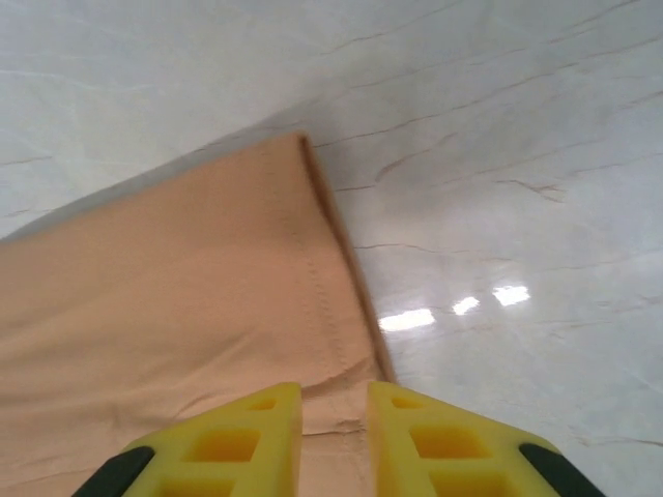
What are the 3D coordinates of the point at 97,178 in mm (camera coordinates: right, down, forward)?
(-79, -25, 140)

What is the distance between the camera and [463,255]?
13.7cm

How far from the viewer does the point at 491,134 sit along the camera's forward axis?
4.87 inches

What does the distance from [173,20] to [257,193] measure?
0.187 ft

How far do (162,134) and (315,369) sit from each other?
10.0cm

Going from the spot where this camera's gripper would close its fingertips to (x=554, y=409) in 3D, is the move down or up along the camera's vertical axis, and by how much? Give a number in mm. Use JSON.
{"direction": "down", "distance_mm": 26}

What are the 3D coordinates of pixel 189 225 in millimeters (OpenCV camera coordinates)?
(-48, -9, 142)

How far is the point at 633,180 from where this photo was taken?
12.4cm

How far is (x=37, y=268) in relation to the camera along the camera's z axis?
0.153m

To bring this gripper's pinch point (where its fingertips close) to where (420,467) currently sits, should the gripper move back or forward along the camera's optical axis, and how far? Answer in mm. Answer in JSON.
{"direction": "back", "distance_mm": 35}

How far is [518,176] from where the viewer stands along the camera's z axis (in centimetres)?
12.7

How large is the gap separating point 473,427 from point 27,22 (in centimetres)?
16.5

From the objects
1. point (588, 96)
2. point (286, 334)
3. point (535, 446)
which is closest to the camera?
point (535, 446)

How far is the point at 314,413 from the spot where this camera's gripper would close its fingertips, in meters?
0.072

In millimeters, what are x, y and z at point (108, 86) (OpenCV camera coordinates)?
(-70, -52, 129)

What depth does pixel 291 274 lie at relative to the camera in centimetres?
14.5

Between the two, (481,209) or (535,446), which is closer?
(535,446)

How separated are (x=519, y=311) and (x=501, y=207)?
3.8 cm

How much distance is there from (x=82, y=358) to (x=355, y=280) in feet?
0.386

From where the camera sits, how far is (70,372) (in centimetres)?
16.8

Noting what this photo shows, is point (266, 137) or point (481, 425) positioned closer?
point (481, 425)

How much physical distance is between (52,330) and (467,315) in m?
0.161

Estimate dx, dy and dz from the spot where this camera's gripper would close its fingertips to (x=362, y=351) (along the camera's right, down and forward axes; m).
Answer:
(0.012, 0.003, 0.058)

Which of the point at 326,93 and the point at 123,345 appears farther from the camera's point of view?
the point at 123,345

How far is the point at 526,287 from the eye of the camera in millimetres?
139

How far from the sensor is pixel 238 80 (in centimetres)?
12.5

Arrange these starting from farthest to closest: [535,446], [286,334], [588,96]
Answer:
1. [286,334]
2. [588,96]
3. [535,446]
